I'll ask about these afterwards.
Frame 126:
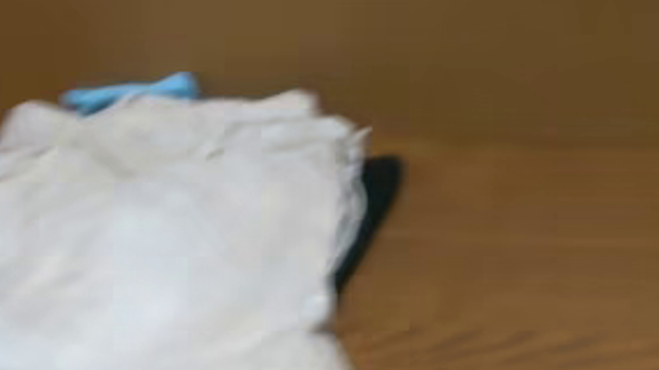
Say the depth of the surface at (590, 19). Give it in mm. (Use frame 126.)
548
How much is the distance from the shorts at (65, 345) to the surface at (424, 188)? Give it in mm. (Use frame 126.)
281
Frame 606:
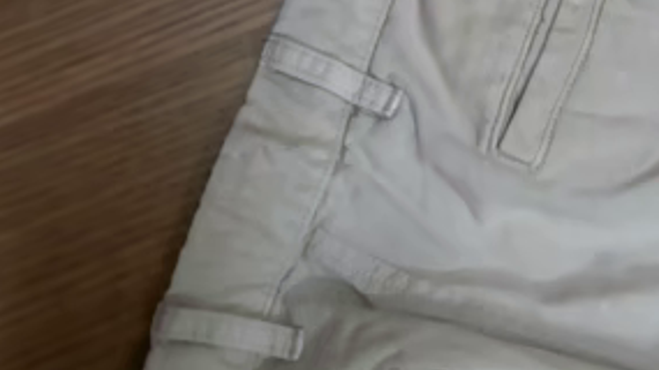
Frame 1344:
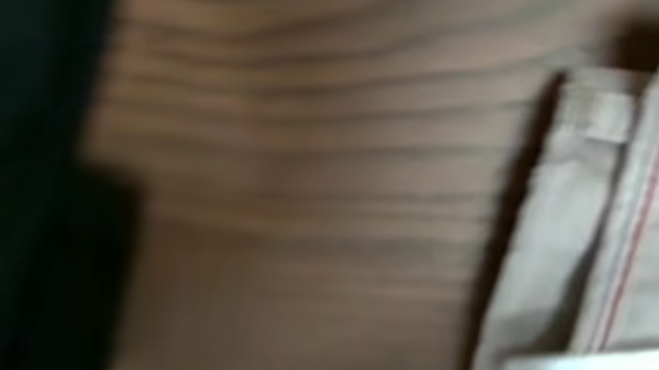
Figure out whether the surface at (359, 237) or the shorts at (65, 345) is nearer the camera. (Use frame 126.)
shorts at (65, 345)
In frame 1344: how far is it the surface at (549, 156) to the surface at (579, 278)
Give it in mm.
32
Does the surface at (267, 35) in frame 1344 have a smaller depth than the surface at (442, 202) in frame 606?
Yes.
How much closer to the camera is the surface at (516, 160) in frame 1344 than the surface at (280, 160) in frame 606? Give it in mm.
104
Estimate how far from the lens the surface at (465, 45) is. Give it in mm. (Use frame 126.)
579
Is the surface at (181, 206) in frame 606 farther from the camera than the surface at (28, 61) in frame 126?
No.
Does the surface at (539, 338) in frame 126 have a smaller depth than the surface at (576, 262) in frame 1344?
No.
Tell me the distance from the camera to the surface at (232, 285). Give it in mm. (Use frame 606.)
292
